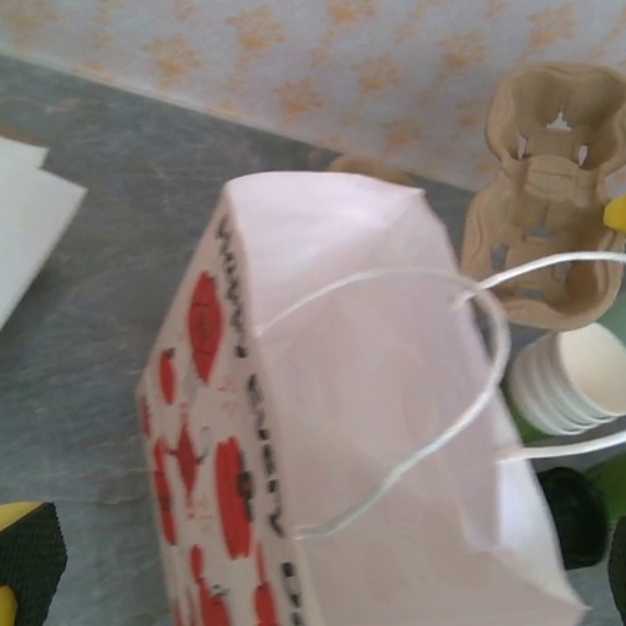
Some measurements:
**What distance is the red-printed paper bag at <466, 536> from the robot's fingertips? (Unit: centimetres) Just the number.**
20.2

